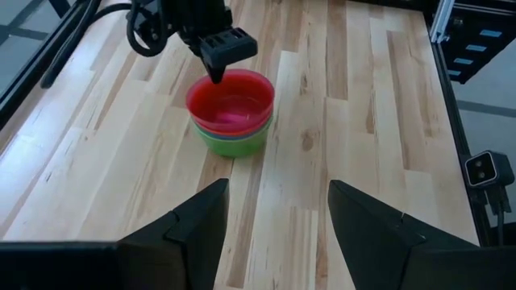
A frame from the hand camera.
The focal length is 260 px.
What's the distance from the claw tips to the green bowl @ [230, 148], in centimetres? 27.2 centimetres.
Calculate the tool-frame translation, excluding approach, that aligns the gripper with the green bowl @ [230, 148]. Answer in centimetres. You'd move 5.4 centimetres to the left and 7.5 centimetres down.
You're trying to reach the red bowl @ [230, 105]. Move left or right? Easy: left.
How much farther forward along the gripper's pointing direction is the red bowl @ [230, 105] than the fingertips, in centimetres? Roughly 29.7 centimetres.
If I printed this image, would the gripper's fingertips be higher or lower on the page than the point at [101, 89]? In the image, the gripper's fingertips appear lower than the point at [101, 89].
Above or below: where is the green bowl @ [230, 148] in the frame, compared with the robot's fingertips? The green bowl @ [230, 148] appears above the robot's fingertips in the frame.
